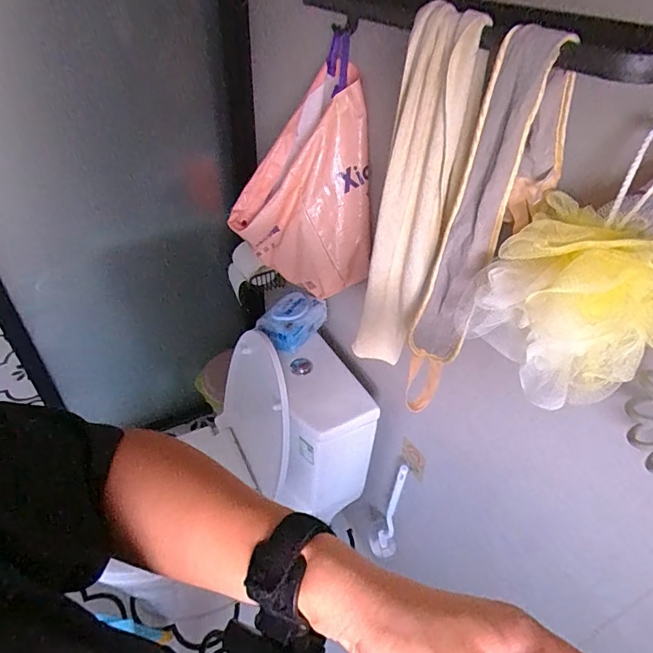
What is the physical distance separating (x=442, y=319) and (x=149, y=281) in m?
1.088

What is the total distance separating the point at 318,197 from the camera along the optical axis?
868 mm

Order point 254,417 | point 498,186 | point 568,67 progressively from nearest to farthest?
point 568,67, point 498,186, point 254,417

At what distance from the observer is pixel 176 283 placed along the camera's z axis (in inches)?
56.37

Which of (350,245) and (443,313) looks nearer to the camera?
(443,313)

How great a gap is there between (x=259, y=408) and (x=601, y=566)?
33.02 inches

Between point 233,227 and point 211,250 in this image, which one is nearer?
point 233,227

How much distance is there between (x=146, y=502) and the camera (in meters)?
0.311

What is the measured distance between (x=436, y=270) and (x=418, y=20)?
27.0cm

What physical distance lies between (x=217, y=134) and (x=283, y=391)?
549mm

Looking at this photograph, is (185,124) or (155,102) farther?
(185,124)

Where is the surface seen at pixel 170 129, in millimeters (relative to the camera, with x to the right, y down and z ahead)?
(-293, -371, 845)

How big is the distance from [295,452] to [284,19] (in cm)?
86.9

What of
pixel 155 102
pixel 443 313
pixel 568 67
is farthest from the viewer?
pixel 155 102

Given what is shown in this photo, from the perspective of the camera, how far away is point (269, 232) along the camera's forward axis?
940 mm

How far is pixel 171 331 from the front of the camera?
60.90 inches

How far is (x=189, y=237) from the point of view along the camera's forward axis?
4.286ft

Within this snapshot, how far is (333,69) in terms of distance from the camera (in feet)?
2.762

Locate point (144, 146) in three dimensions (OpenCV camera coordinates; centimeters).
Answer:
(-37.3, -36.8, 91.8)

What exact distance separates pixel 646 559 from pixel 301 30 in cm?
102.9

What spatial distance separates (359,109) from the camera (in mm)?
780

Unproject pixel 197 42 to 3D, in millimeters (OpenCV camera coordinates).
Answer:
(-155, -339, 537)

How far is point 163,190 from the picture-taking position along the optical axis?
1.110m
